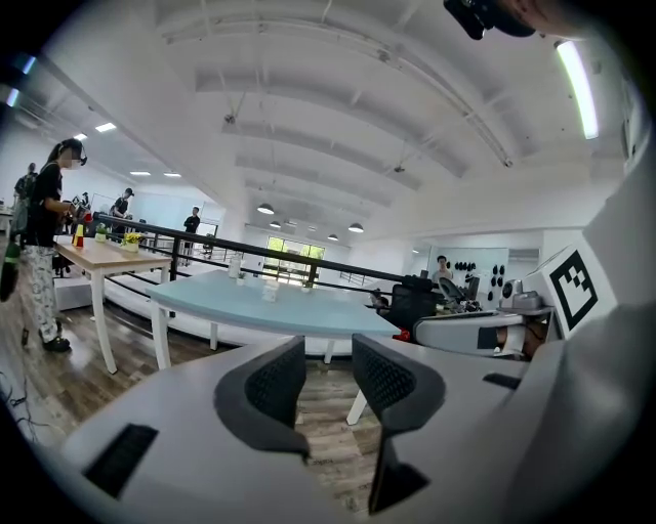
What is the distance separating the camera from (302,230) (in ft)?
23.09

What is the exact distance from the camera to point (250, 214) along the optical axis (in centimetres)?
644.4

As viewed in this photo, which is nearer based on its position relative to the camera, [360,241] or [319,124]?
[319,124]

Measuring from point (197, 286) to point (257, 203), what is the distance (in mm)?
6893

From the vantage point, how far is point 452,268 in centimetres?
450.8

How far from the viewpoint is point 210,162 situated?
291.6cm

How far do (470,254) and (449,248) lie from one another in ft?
2.79

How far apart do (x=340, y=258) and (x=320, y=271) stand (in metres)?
1.17

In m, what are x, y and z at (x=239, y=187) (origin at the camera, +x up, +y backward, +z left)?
(2.764, -4.870, 3.281)

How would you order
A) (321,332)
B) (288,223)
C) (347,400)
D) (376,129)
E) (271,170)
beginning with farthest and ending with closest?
(288,223)
(271,170)
(376,129)
(347,400)
(321,332)

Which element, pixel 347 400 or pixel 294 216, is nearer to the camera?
pixel 347 400

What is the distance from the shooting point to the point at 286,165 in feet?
14.11

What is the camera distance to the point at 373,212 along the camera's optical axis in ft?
20.22

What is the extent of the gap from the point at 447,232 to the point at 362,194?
3053mm

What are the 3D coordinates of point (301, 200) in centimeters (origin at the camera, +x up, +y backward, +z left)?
(251.4, -584.0, 108.9)

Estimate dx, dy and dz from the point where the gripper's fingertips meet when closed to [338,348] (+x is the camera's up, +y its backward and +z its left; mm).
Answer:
(-879, -1457, -94)

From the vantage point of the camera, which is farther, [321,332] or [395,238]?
[395,238]

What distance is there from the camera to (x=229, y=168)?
3810mm

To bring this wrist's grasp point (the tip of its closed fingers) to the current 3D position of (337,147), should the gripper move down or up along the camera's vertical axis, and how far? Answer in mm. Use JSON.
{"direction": "up", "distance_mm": 2916}

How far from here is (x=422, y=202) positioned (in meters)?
4.04

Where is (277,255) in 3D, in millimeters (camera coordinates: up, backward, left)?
(74, -1388, 481)

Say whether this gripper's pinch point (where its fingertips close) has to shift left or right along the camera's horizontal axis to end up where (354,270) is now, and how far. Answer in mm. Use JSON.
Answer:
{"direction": "right", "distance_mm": 248}

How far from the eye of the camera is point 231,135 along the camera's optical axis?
294.0 cm

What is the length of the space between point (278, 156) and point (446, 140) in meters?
4.20

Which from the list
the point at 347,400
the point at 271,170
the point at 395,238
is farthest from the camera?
the point at 395,238

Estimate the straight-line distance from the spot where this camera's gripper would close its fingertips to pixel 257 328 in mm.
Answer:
565

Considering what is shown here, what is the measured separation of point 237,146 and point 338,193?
360.3 centimetres
